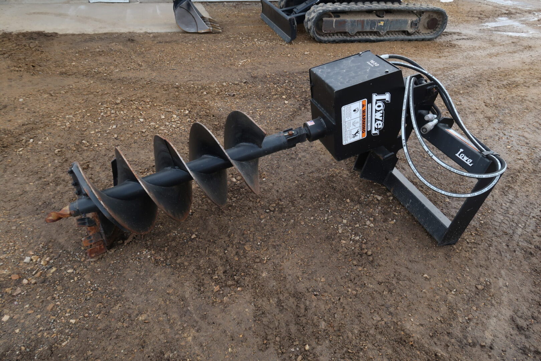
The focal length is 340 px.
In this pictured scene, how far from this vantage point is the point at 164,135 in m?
4.20

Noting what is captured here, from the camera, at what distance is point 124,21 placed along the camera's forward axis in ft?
24.6

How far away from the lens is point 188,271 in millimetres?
2689

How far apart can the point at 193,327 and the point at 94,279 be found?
884 mm

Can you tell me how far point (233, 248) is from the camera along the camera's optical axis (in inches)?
113

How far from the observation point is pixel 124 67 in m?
5.66

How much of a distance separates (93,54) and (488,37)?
8119mm

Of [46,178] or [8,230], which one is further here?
[46,178]

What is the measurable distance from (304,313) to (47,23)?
7.78 m

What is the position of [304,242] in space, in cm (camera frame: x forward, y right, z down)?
(295, 29, 53)

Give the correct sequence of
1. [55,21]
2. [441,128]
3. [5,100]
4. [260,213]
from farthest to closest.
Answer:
[55,21], [5,100], [260,213], [441,128]

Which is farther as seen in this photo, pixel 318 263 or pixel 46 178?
pixel 46 178

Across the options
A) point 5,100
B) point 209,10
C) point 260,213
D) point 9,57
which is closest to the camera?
point 260,213

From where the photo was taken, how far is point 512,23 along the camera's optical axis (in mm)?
8445

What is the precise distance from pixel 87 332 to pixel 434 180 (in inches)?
136

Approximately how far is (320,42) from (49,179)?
5586mm

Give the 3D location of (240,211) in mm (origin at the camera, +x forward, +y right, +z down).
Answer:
(3221, -282, 285)

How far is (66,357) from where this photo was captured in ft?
7.14

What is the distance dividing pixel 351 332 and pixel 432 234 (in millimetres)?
1176

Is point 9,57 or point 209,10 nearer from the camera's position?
point 9,57

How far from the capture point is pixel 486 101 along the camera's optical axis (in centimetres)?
514

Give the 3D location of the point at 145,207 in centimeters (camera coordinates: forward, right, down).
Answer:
(271, -98, 21)

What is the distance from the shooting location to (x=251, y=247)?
2891mm
